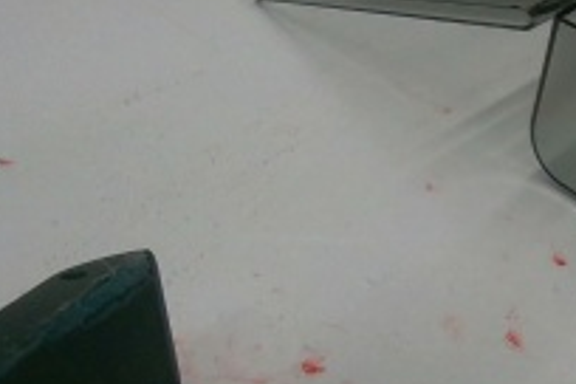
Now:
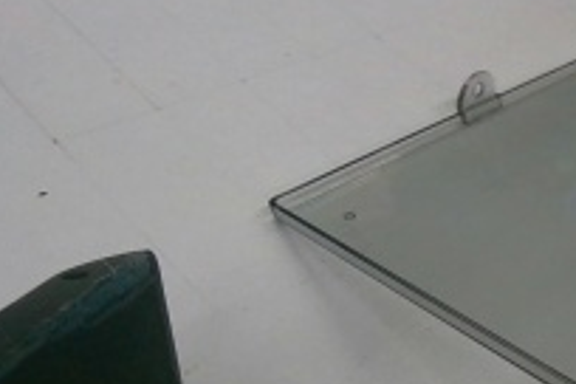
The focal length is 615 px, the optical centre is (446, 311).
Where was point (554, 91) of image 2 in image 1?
out of view
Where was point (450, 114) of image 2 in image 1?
out of view
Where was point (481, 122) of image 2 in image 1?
out of view
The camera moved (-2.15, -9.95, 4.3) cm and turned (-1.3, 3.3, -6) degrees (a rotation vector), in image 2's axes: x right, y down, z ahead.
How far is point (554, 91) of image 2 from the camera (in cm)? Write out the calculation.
In image 1: out of view, so can't triangulate
Depth ~ 24.2 cm
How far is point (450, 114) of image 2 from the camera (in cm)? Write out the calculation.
In image 1: out of view, so can't triangulate
Depth ~ 21.8 cm
